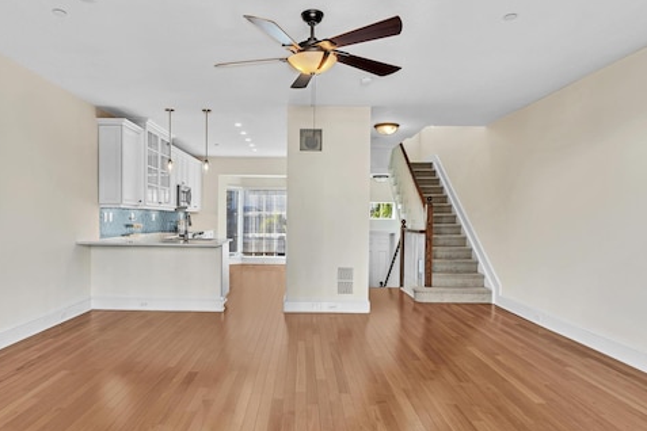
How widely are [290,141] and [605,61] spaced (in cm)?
340

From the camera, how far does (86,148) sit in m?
4.85

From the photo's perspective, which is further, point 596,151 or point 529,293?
point 529,293

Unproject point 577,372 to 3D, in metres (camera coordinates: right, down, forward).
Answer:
(2.13, 1.33, 3.34)

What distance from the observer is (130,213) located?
6.26 metres

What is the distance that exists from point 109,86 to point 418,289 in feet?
16.6

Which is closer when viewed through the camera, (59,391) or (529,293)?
(59,391)

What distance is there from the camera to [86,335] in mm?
3888

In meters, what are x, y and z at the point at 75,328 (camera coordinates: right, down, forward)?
(-2.81, 1.28, 4.11)

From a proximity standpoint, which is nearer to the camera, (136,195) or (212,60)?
(212,60)

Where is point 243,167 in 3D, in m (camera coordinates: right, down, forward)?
(-2.08, -1.23, 9.76)

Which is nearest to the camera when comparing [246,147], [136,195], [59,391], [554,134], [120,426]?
[120,426]

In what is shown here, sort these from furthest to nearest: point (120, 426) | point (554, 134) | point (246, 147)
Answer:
point (246, 147) > point (554, 134) > point (120, 426)

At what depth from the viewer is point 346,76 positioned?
4.10 meters

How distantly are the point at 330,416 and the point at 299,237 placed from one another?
2.95 meters

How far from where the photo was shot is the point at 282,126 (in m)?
6.30

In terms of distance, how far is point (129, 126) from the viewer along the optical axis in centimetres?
528

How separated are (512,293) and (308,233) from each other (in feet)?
9.96

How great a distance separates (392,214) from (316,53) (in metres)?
9.53

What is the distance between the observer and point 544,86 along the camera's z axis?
14.8 ft

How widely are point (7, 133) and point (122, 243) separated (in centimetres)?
185

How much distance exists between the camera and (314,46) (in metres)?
2.59

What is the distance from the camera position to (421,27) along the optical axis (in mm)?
3118
